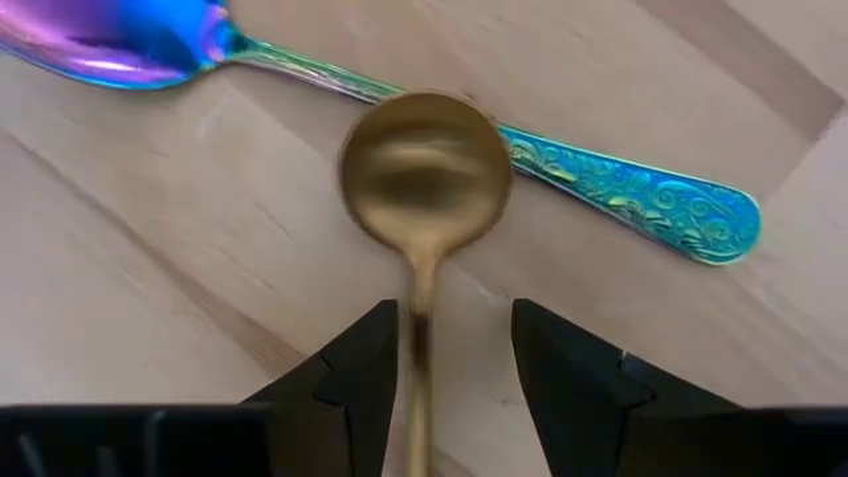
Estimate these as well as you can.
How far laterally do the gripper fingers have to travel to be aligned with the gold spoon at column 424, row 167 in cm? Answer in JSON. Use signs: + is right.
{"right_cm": -1.0}

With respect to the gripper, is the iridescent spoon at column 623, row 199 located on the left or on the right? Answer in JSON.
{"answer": "right"}

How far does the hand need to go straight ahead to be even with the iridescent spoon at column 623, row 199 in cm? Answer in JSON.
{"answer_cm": 0.6}

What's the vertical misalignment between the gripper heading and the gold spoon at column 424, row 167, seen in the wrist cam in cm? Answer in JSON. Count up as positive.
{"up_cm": 3.7}

